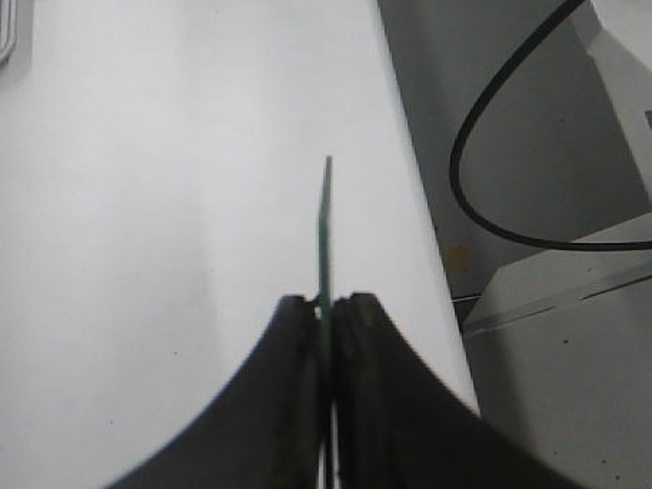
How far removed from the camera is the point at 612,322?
63.4 centimetres

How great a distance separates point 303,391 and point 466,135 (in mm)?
328

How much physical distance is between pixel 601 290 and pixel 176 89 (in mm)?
481

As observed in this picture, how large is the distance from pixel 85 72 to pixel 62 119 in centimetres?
2.7

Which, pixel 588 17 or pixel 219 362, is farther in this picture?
pixel 588 17

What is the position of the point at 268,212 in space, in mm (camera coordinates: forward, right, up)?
(314, -26, 14)

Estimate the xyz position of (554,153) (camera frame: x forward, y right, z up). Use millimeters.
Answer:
(1218, 398, 159)

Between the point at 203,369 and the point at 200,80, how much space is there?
13.9cm

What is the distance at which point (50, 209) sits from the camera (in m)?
0.301

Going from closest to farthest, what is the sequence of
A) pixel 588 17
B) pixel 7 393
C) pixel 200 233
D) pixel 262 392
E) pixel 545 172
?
pixel 262 392, pixel 7 393, pixel 200 233, pixel 588 17, pixel 545 172

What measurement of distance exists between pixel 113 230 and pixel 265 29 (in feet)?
0.427

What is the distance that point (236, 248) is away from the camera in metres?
0.305

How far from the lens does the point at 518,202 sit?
117.5 cm

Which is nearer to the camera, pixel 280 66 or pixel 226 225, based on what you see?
pixel 226 225

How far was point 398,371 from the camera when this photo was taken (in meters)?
0.096

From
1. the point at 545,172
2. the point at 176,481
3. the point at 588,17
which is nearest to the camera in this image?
the point at 176,481

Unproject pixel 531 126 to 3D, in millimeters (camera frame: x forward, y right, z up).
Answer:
(1236, 364, 209)

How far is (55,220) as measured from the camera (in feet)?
0.982

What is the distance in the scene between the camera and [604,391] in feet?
2.027

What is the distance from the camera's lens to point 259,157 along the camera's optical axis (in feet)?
1.061

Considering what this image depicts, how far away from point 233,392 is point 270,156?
241 mm

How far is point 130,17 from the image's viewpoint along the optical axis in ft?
1.127

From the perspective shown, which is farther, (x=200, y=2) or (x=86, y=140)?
(x=200, y=2)
